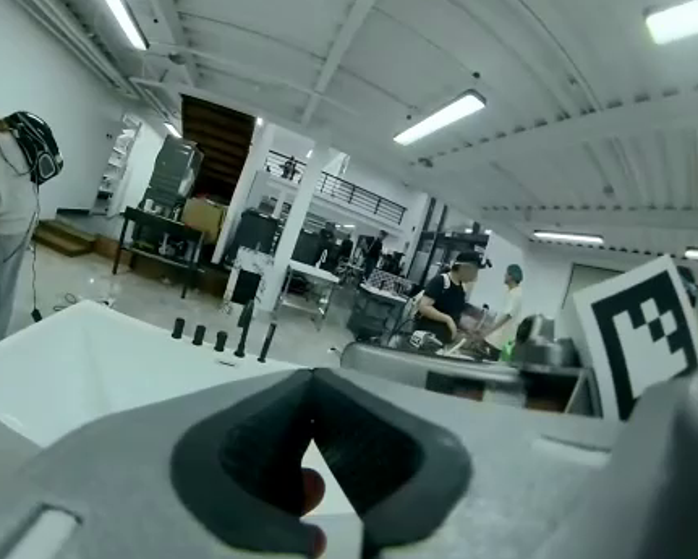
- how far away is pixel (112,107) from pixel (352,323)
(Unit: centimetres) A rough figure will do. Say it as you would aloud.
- Five hundred fifty-eight centimetres
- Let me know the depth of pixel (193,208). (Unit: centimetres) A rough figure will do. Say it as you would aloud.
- Two hundred seventy-eight centimetres
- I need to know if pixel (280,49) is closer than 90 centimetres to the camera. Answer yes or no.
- No
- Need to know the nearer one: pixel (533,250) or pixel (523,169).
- Pixel (523,169)
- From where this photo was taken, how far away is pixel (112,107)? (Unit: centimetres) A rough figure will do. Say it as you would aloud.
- Two hundred thirty centimetres
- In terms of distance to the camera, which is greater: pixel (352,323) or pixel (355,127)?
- Pixel (352,323)
